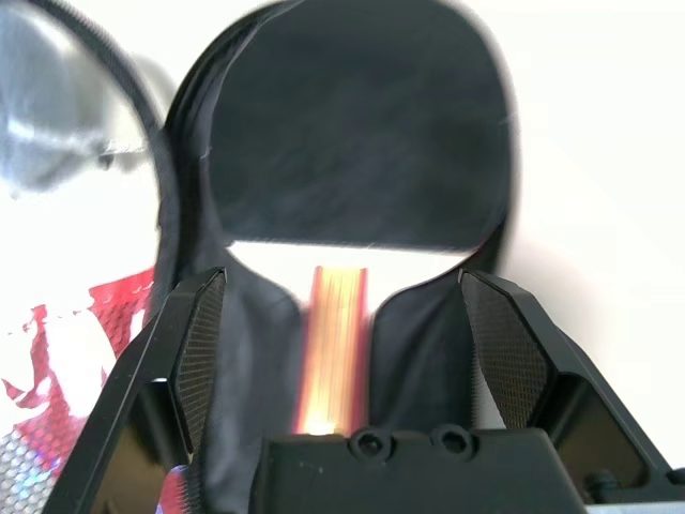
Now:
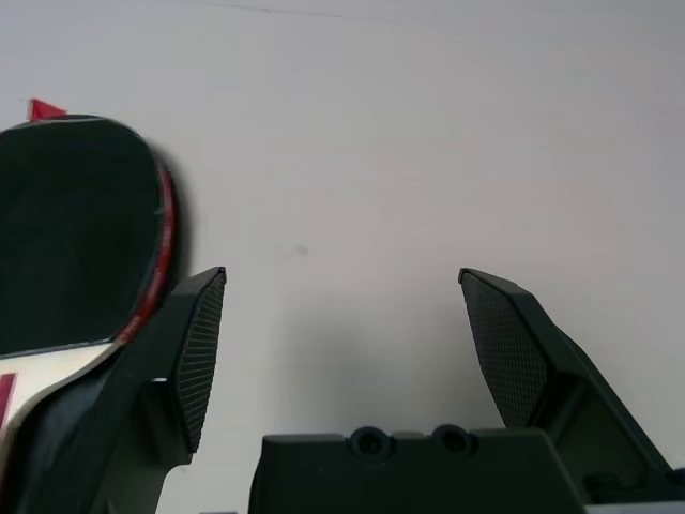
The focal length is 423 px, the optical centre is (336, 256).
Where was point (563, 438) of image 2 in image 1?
on the gripper
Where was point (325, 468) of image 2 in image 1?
on the gripper
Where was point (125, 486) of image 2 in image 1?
on the gripper
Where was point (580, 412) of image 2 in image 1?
on the gripper
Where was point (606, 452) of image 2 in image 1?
on the gripper
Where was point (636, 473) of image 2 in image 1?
on the gripper
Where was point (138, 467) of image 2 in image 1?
on the gripper
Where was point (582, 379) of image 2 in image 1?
on the gripper
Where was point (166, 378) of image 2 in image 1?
on the gripper
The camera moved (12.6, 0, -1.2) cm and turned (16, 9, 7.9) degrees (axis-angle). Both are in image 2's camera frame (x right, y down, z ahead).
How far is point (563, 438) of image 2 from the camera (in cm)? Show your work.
Same point in image 1: it moves with the camera, so can't triangulate
Depth: about 8.7 cm
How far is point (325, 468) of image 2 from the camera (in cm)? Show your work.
Same point in image 1: it moves with the camera, so can't triangulate
Depth: about 6.0 cm
